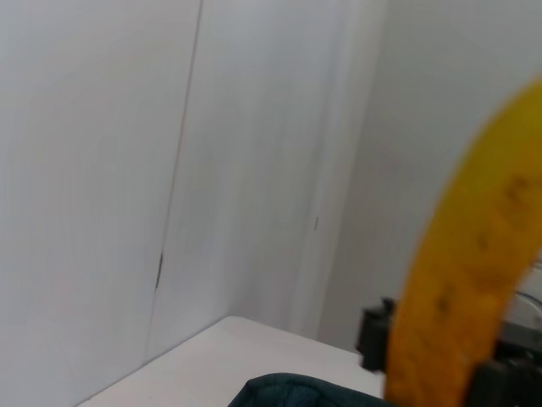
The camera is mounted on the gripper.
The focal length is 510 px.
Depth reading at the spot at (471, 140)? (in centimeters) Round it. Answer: Somewhere near 149 cm.
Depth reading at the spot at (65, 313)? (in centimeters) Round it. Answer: Somewhere near 47 cm.
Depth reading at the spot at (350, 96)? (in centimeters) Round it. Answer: Somewhere near 132 cm.
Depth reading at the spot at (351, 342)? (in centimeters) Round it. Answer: Somewhere near 163 cm.
